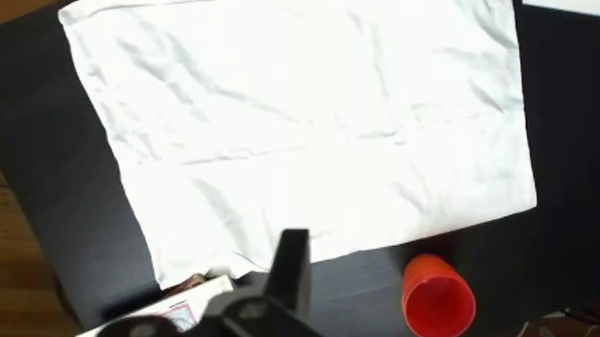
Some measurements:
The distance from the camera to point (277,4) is 66.0 cm.
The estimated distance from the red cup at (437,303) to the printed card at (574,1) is 37.1 cm.
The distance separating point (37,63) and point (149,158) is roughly 15.9 cm.
